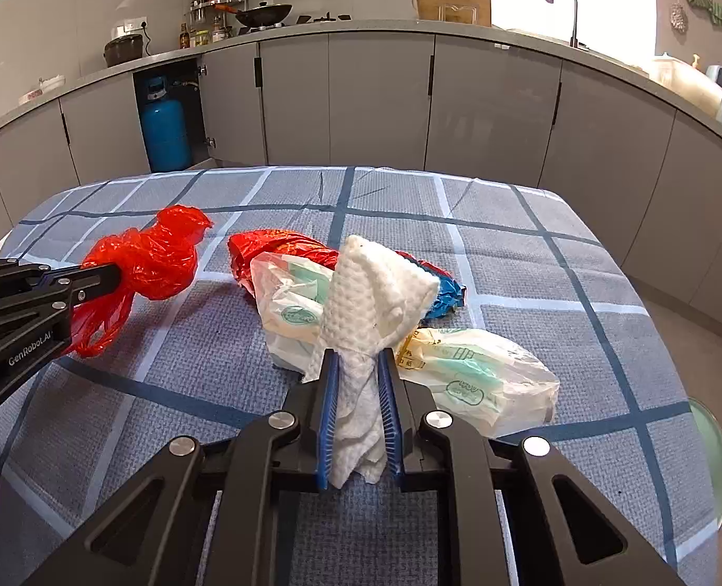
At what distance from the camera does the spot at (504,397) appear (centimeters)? 11.8
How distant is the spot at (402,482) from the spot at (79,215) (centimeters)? 50.5
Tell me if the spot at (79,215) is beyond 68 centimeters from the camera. no
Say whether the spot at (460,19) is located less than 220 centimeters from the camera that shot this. yes
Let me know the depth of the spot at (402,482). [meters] 0.067
